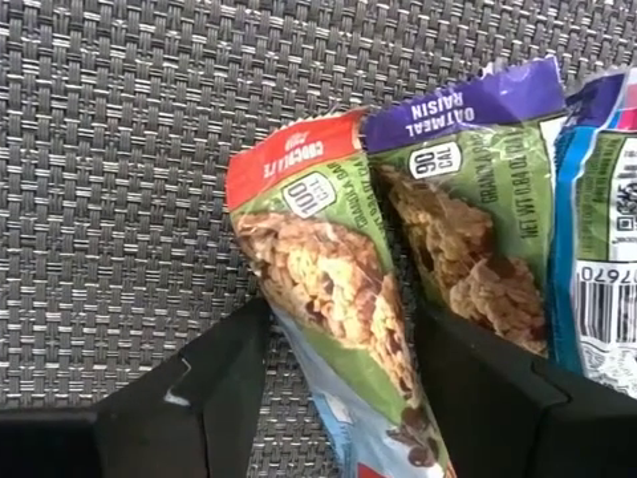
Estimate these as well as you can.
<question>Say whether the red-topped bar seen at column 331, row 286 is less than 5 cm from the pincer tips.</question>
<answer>Yes.</answer>
